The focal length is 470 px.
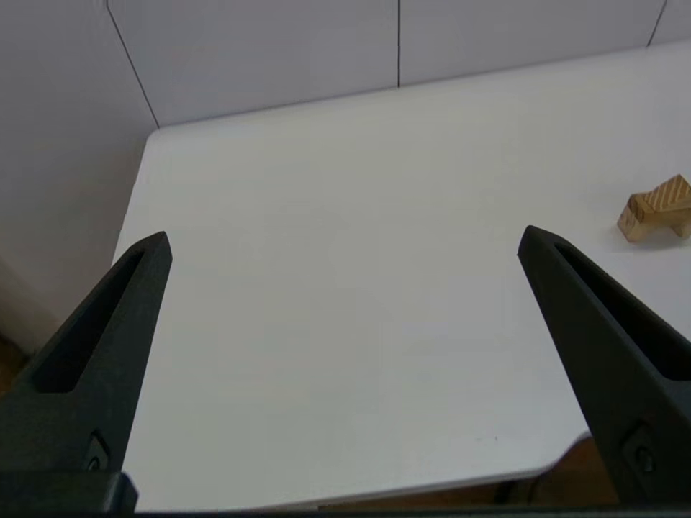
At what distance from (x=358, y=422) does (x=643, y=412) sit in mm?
330

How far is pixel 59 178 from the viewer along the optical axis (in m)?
0.802

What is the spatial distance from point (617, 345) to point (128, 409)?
92mm

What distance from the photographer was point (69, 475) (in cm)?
5.8

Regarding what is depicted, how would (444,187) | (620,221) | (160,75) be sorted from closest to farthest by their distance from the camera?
(620,221) < (444,187) < (160,75)

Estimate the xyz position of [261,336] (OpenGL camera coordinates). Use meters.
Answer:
(-0.083, -0.076, -0.454)

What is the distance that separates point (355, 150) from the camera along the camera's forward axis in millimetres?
656

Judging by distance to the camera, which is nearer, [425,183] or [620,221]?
[620,221]

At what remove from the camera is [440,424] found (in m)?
0.382

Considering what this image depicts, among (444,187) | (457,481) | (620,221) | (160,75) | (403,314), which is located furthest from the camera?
(160,75)

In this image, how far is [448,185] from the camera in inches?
23.09

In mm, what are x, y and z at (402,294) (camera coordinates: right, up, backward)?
(56, -36, -476)

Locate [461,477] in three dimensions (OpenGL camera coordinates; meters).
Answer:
(0.087, -0.166, -0.354)

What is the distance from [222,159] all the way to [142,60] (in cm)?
19.4

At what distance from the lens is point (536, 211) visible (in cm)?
54.4

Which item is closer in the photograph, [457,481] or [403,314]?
[457,481]

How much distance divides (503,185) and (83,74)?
2.048ft

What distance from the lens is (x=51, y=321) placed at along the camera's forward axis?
1166 mm

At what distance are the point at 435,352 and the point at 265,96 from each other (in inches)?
20.37

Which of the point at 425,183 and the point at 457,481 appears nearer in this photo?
the point at 457,481

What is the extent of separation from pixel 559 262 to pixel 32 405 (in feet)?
0.356

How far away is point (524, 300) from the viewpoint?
461mm

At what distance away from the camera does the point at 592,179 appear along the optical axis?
22.55 inches
